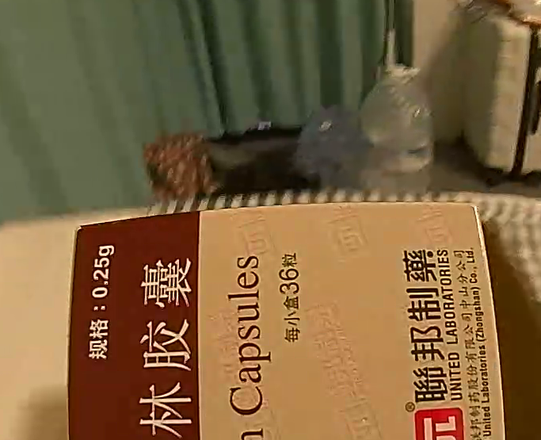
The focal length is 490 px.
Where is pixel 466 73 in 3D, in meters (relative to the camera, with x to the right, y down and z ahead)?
(0.760, -0.631, 1.808)

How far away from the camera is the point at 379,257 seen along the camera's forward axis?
0.281 feet

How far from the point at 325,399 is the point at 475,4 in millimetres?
1995

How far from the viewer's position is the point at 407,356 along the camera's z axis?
7.8 centimetres

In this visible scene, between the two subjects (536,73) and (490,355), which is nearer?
(490,355)

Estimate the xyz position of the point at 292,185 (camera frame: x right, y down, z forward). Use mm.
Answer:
(76, -123, 1707)

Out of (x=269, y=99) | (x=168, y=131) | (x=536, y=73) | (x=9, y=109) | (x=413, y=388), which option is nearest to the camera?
(x=413, y=388)

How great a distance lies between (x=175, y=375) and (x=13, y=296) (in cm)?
50.4

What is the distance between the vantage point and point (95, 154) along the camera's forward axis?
116.2cm

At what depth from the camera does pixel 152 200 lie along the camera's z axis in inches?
59.50

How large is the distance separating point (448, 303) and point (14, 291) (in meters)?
0.54

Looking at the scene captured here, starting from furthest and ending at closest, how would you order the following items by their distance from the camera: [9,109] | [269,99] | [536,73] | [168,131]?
[269,99]
[168,131]
[536,73]
[9,109]

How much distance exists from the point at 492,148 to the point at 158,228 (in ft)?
5.83

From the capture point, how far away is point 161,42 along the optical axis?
176.1cm

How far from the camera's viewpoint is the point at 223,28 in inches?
76.44

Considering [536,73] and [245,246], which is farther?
[536,73]

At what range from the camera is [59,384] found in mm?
388

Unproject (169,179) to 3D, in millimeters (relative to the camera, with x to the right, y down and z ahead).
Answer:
(-335, -145, 1629)

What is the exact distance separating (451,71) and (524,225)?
162.8cm

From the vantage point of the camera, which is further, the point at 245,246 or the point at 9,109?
the point at 9,109

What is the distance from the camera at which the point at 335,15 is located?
1.88 meters

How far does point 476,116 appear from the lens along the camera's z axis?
175.4 centimetres

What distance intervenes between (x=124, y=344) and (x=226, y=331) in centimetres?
1.9
